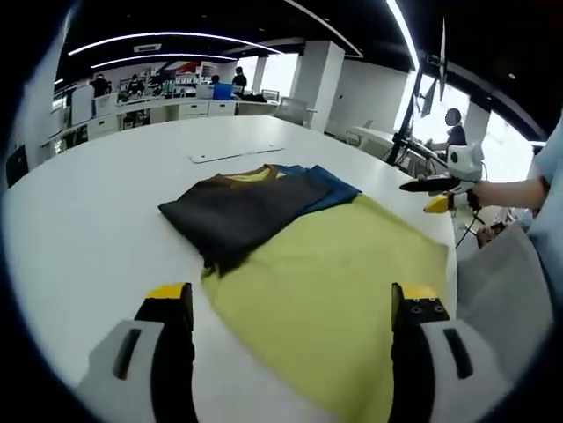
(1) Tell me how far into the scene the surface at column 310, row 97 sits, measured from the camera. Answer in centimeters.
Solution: 388.1 cm
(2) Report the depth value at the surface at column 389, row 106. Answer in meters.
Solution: 3.775 m
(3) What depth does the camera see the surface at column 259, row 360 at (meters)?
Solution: 0.112 m
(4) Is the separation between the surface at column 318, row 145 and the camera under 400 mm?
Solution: nope
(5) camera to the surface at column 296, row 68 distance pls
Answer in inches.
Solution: 172.9 in
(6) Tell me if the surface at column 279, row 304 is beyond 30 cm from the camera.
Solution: nope
